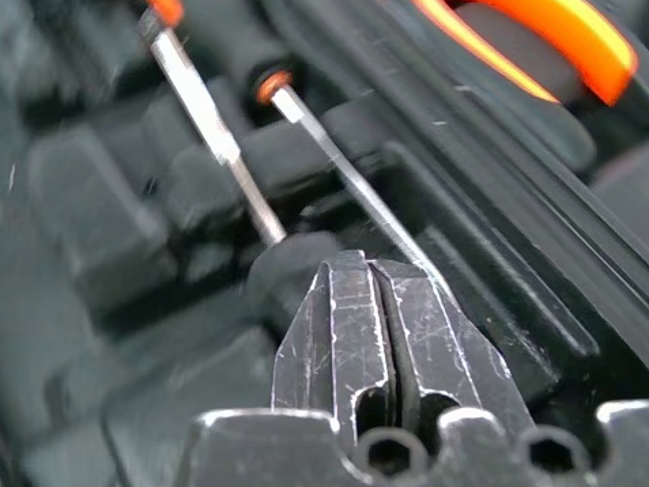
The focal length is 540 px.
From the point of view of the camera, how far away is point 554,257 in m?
0.10

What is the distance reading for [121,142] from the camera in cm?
13.2

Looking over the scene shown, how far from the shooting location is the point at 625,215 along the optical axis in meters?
0.11

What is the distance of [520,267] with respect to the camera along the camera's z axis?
0.355 feet

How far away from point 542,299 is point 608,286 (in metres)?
0.01

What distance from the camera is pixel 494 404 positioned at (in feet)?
0.21

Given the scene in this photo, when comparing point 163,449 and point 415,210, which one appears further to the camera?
point 415,210

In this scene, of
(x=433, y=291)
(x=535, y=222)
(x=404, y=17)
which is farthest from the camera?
(x=404, y=17)

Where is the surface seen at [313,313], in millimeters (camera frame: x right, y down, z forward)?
(-2, 10, 80)

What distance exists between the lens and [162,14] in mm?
163

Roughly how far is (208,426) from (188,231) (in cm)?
7.1

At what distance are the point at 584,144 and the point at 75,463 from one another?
0.407 ft

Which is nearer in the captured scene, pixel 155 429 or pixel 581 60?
pixel 155 429

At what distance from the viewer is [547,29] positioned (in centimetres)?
15.2

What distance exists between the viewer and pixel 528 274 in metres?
0.11

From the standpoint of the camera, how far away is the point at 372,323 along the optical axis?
7.5 centimetres

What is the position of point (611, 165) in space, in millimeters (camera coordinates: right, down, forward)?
(69, -19, 127)

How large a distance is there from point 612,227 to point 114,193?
0.350 ft

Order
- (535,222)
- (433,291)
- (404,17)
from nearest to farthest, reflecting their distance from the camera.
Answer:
(433,291), (535,222), (404,17)

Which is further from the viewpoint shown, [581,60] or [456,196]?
[581,60]

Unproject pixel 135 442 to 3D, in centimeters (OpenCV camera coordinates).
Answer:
(-3.3, 3.5, 9.4)

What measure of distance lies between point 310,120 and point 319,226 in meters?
0.03
